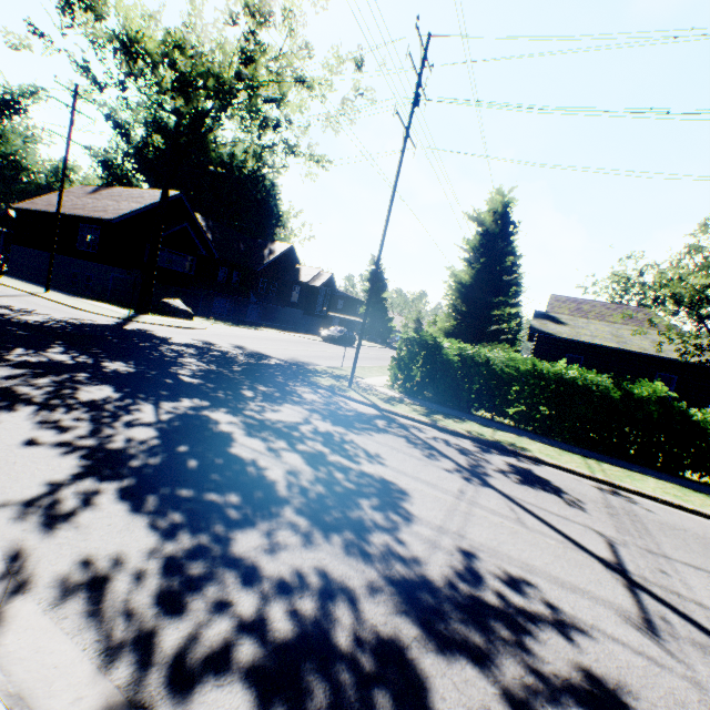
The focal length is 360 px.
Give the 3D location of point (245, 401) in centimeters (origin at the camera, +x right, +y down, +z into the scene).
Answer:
(-257, 108, 836)

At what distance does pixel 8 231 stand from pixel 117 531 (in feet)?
245

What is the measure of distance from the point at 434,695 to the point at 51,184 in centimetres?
10814

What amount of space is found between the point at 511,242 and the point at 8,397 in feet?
64.4

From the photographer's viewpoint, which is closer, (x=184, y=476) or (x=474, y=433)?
(x=184, y=476)

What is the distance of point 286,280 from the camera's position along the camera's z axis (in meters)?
44.2

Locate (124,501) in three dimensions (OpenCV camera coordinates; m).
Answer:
(-2.39, 1.53, 3.69)

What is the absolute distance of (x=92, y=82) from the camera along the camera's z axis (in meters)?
22.6

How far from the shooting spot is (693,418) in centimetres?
1020

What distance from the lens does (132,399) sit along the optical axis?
22.2 feet

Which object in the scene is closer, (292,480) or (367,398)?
(292,480)

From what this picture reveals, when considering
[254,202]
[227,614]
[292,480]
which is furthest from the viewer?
[254,202]

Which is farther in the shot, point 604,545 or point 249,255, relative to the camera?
point 249,255

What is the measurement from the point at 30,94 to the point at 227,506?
109284 mm

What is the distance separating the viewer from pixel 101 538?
123 inches

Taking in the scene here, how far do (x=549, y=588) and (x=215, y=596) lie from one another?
3.43 m

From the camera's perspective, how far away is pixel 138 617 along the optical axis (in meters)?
2.47

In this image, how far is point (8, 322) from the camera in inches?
436

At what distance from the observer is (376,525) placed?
4324 mm

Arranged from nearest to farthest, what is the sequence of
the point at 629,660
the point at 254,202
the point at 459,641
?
the point at 459,641, the point at 629,660, the point at 254,202

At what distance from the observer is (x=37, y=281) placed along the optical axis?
1254 inches

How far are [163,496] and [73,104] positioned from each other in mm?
26461

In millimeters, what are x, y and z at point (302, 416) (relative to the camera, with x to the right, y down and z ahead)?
(-1212, 1416, 8164)
